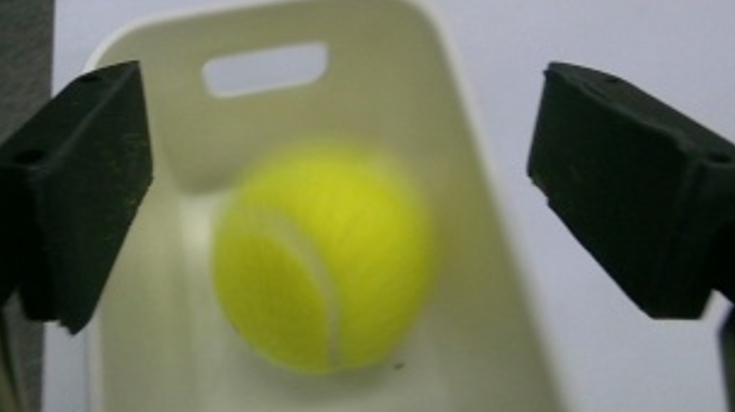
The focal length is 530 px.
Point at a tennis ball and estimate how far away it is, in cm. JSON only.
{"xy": [323, 253], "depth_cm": 15.0}
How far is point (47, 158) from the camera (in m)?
0.07
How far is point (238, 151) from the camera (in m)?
0.21
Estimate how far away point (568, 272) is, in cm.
20.8
